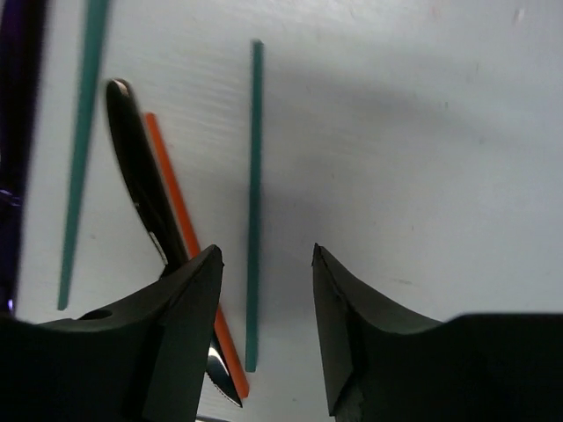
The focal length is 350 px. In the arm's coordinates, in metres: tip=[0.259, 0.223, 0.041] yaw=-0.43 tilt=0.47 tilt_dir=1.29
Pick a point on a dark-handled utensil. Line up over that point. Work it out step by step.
Dark-handled utensil: pixel (139, 170)
Going straight down, the gripper lands at: (273, 225)
Error right in the image ≈ -0.064 m
Error up in the image ≈ 0.029 m
Image right, in the arm's axes = (cos(yaw), sin(yaw)) = (cos(-0.43), sin(-0.43)) = (0.909, -0.417)
Image up, in the arm's axes = (-sin(yaw), cos(yaw)) = (0.417, 0.909)
Move = error right × image right + error up × image up = -0.064 × (0.909, -0.417) + 0.029 × (0.417, 0.909) = (-0.046, 0.053) m
New position = tip + move = (0.259, 0.223) + (-0.046, 0.053) = (0.213, 0.276) m
Distance to move = √((-0.046)² + 0.053²) = 0.070 m
Lined up before moving (within 0.02 m)? 0.070 ≥ 0.02, so no
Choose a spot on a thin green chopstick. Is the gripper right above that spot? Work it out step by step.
Thin green chopstick: pixel (252, 264)
Going straight down, the gripper lands at: (273, 225)
Error right in the image ≈ -0.011 m
Error up in the image ≈ -0.024 m
Image right, in the arm's axes = (cos(yaw), sin(yaw)) = (cos(-0.43), sin(-0.43)) = (0.909, -0.417)
Image up, in the arm's axes = (-sin(yaw), cos(yaw)) = (0.417, 0.909)
Move = error right × image right + error up × image up = -0.011 × (0.909, -0.417) + (-0.024) × (0.417, 0.909) = (-0.020, -0.017) m
New position = tip + move = (0.259, 0.223) + (-0.020, -0.017) = (0.239, 0.206) m
Distance to move = √((-0.020)² + (-0.017)²) = 0.026 m
Lined up (within 0.02 m)? 0.026 ≥ 0.02, so no
